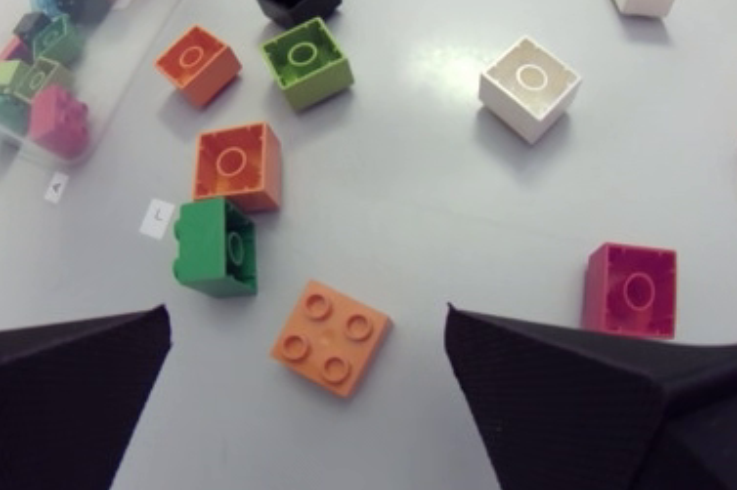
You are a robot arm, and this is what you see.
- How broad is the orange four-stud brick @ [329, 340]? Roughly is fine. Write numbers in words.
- three centimetres
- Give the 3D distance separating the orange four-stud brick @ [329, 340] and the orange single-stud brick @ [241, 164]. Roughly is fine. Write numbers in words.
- eight centimetres
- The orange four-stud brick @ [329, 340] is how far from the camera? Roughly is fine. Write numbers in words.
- fourteen centimetres
